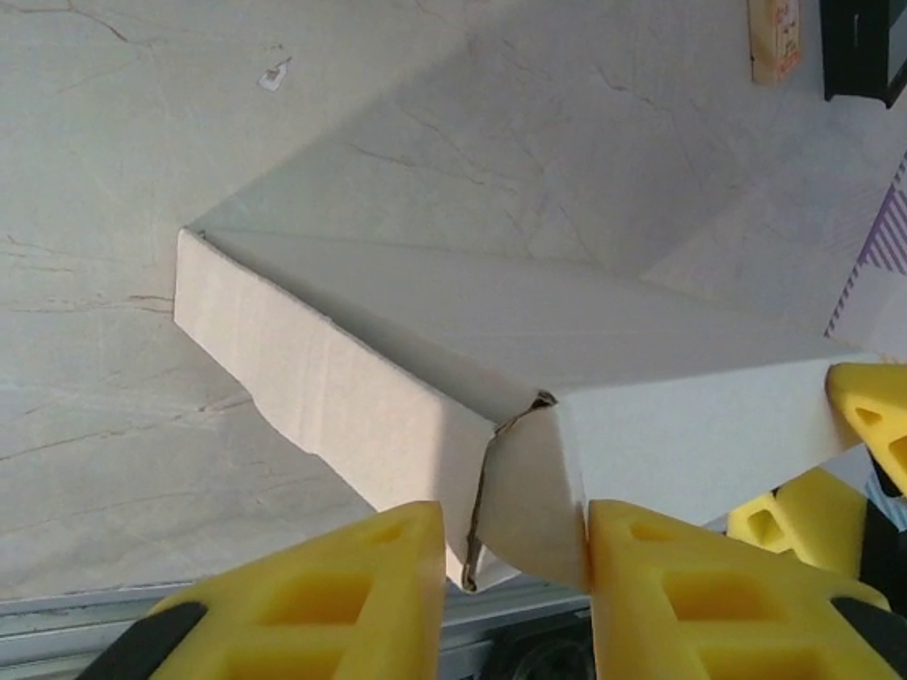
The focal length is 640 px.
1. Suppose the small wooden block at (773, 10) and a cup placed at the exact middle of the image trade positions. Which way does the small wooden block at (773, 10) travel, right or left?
Left.
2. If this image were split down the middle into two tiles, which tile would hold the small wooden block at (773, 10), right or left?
Right.
